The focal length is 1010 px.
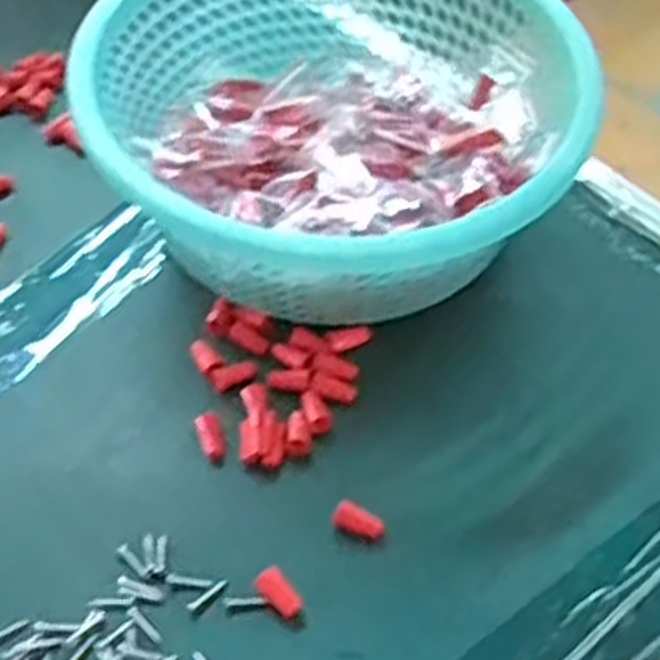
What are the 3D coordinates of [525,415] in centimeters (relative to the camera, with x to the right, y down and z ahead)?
(10.4, 4.5, 53.6)

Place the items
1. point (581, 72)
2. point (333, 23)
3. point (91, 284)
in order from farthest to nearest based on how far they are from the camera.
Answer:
point (333, 23), point (91, 284), point (581, 72)

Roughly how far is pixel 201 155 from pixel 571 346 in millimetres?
232

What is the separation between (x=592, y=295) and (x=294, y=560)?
236 millimetres

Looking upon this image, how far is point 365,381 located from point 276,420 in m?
0.059

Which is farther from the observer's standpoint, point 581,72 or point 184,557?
point 581,72

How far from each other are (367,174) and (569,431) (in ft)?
0.570

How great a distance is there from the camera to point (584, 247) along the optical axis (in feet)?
1.949

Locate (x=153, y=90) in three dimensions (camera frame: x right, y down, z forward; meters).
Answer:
(-0.106, -0.144, 0.607)

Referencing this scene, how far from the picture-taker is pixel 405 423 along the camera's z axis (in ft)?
1.746

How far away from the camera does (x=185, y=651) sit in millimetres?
446

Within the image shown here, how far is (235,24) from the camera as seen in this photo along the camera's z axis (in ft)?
2.100

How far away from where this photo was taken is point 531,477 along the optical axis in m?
0.512

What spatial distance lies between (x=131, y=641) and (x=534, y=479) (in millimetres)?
212

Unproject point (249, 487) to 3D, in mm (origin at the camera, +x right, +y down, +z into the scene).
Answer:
(-40, 77, 495)

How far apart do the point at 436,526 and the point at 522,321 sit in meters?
0.142

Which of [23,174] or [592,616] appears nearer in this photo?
[592,616]

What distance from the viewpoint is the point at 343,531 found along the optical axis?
1.566 ft

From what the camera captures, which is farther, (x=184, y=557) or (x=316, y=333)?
(x=316, y=333)

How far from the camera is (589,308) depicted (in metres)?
0.572

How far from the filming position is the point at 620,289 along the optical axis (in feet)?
1.891

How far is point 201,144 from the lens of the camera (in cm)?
56.2

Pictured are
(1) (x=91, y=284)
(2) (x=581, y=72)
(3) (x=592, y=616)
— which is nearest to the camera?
(3) (x=592, y=616)
